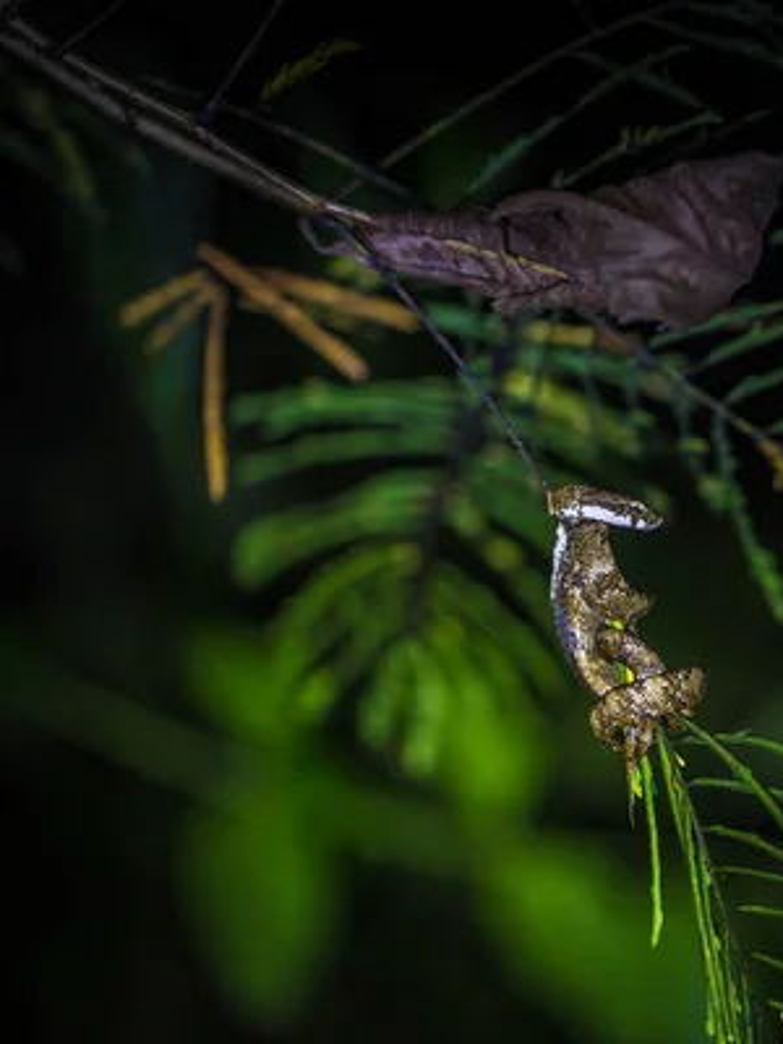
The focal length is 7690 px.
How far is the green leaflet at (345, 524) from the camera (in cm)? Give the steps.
Endpoints: (233, 560), (437, 487)
True size ≈ 4.7 cm
Size in the image = √((437 - 233)² + (560 - 487)²) = 217 px
Distance = focal length × true size / size in the image = 7690 × 4.7 / 217 = 166.6 cm
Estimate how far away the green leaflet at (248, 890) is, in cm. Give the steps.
Endpoints: (227, 789), (302, 1010)
True size ≈ 7.5 cm
Size in the image = √((302 - 227)² + (1010 - 789)²) = 233 px
Distance = focal length × true size / size in the image = 7690 × 7.5 / 233 = 247.5 cm
